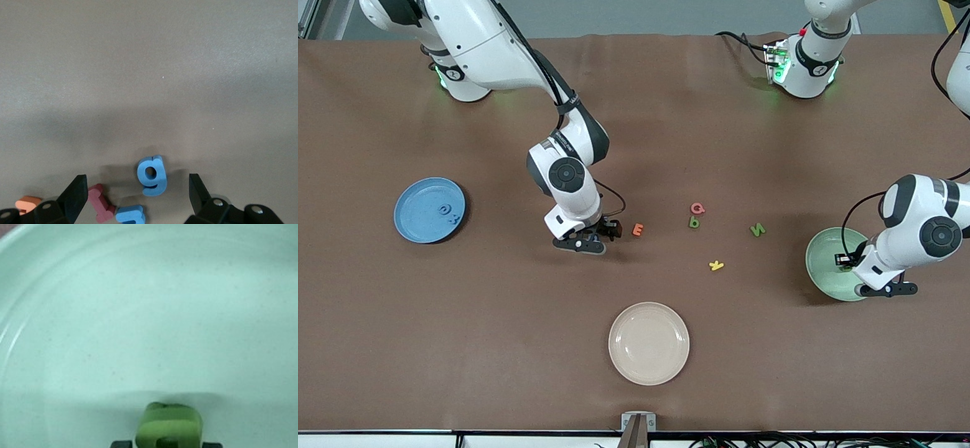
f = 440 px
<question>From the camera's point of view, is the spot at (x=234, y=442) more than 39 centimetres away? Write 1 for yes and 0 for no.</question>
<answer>0</answer>
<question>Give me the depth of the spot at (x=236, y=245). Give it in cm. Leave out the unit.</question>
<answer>15</answer>
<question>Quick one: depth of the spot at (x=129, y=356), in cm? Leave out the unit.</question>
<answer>17</answer>
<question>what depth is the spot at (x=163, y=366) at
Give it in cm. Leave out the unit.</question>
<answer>17</answer>
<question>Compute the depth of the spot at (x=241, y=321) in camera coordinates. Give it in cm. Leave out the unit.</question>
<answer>16</answer>
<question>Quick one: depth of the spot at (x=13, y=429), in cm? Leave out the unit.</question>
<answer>19</answer>
